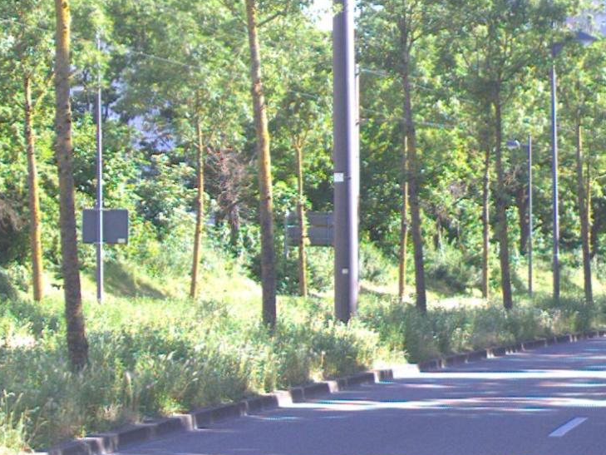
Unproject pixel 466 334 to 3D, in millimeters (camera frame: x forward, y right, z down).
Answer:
(42665, 2459, 1592)

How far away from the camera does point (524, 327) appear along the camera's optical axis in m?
48.8

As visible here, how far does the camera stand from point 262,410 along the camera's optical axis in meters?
27.8

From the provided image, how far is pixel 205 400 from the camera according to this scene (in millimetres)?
25872

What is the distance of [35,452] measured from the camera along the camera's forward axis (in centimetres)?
2004

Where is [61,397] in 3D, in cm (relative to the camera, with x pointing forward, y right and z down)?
(2122, -181, 126)

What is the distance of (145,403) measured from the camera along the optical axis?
24.2 meters

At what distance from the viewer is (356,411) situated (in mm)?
28576

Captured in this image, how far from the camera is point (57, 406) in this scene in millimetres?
21216

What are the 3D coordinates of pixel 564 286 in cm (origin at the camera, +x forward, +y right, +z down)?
(5967, 549, 122)

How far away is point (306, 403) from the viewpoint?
98.1 feet

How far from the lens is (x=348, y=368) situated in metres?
33.7
